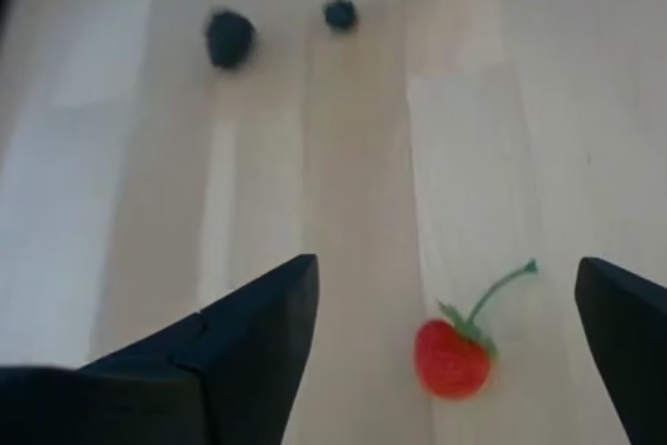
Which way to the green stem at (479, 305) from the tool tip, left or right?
Right.

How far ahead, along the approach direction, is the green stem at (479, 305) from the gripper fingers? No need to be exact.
2 inches.

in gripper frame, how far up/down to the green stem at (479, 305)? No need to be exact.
Down: 2 inches.

